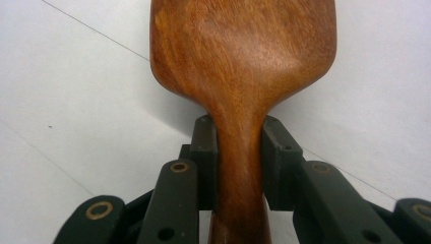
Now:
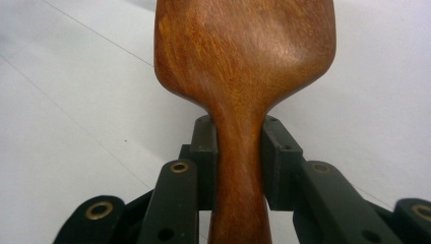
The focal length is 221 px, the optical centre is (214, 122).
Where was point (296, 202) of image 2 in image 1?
on the gripper
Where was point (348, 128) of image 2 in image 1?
[337, 93]
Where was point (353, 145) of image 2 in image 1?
[342, 116]
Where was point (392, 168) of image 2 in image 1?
[391, 143]
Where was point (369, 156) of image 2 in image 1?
[362, 128]
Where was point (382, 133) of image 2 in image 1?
[380, 98]
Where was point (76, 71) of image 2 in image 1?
out of view
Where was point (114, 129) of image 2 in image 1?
[35, 112]
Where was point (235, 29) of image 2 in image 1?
moved
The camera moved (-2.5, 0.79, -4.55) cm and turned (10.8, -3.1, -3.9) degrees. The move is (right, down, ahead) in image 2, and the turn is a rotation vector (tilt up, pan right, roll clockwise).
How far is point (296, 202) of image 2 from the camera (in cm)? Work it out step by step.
In image 1: it moves with the camera, so can't triangulate
Depth: about 7.1 cm
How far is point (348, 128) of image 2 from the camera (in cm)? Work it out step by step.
In image 1: (337, 93)
Lens distortion: small
With the camera's turn undone = (337, 93) rotated by (-10.8, 3.1, 3.9) degrees = (353, 144)
Shift in y = 144 - 128 = 16 px
Pixels from centre = 144 - 122 = 22 px
Depth = (focal length * move down - pixels from centre * move ahead) / shift = (221 * 0.79 - 22 * (-4.55)) / 16 = (174.59 - (-100.1)) / 16 = 274.69 / 16 = 17.2 cm
